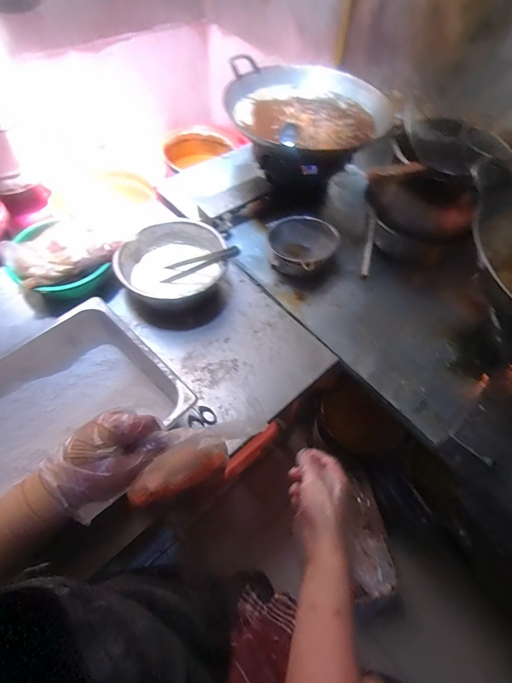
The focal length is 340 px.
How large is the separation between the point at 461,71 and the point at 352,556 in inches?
68.66

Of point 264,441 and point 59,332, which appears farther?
point 264,441

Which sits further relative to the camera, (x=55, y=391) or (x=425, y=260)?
(x=425, y=260)

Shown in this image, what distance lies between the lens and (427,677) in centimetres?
89.2

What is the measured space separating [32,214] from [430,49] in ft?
6.553

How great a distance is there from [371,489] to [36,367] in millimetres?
1133

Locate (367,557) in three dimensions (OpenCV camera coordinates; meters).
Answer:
(0.388, 0.752, 1.179)

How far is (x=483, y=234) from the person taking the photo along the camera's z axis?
727 millimetres

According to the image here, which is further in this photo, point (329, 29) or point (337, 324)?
point (329, 29)

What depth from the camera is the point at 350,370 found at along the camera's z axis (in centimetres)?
83.1

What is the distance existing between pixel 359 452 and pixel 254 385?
2.237 feet

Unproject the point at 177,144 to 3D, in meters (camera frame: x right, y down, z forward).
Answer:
(-0.364, -0.915, 1.572)

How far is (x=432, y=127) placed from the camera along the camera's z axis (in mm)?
905

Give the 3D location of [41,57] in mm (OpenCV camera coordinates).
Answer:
(-1134, -1499, 1789)

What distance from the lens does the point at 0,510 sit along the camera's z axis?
355mm

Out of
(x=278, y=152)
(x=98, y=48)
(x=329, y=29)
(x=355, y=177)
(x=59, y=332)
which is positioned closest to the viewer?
(x=59, y=332)

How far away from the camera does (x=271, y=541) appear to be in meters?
1.333

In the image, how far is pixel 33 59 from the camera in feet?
5.771

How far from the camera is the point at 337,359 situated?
32.77 inches

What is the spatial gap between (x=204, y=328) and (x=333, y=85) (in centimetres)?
92.7

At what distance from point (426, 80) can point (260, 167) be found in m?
0.777

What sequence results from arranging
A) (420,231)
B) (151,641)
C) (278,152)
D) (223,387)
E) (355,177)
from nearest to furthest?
(151,641) < (223,387) < (420,231) < (278,152) < (355,177)

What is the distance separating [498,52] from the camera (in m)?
1.032
